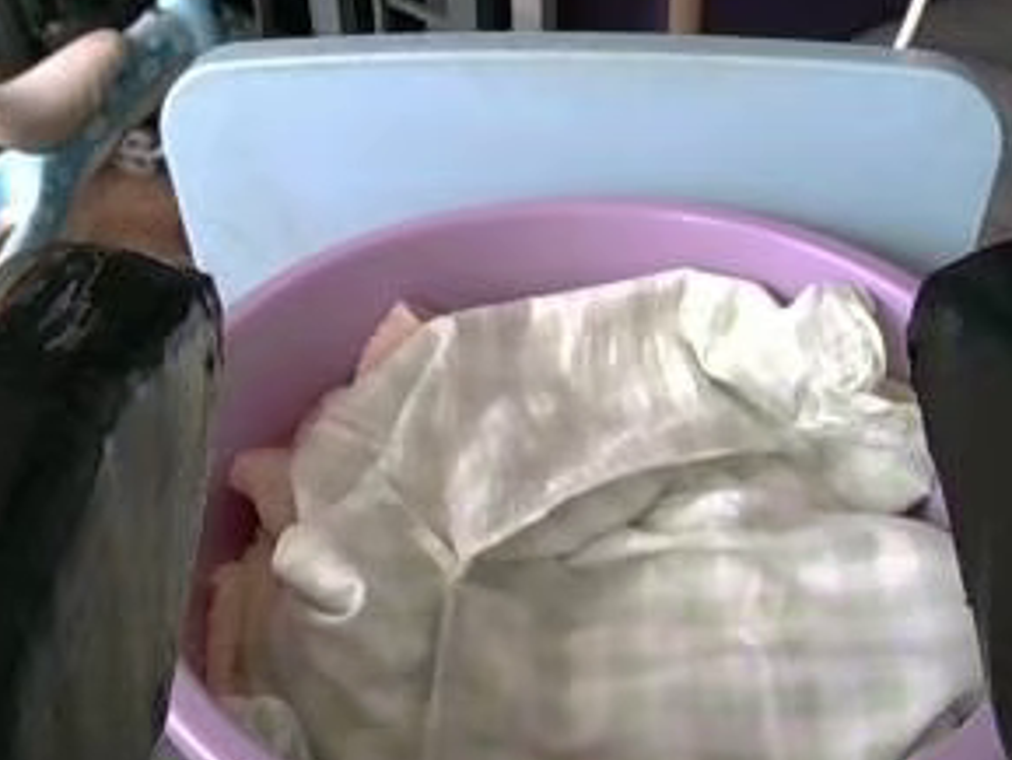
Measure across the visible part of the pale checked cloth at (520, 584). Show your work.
Physical span ≈ 25.6 cm
Endpoints: (207, 639), (917, 515)
Apparent span = √((917 - 207)² + (639 - 515)²) = 721 px
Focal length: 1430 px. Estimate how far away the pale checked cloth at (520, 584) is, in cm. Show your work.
Depth = focal length × physical span / apparent span = 1430 × 25.6 / 721 = 50.8 cm
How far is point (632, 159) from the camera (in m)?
0.62
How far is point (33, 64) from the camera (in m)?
1.62
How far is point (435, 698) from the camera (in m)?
0.46
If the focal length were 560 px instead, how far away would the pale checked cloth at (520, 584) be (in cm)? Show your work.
Depth = focal length × physical span / apparent span = 560 × 25.6 / 721 = 19.9 cm
